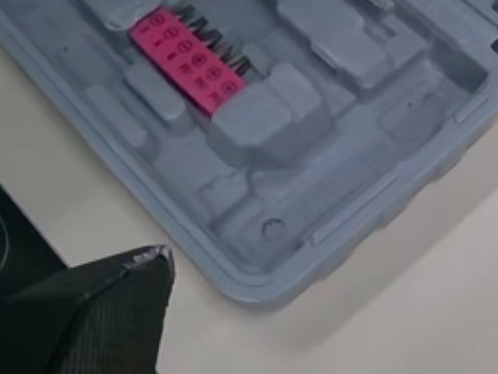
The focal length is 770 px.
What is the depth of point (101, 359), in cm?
7.8
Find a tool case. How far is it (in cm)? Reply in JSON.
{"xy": [376, 84], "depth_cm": 27.0}
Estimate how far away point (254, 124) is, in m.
0.26
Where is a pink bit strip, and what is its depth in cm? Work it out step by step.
Position in the image: (161, 35)
Endpoints: (168, 77), (202, 43)
Size in the image = sqrt((202 - 168)**2 + (77 - 43)**2) = 48 px
Real size ~ 1.7 cm
Distance = focal length * real size / size in the image = 770 * 1.7 / 48 = 27.3 cm
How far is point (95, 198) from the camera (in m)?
0.26
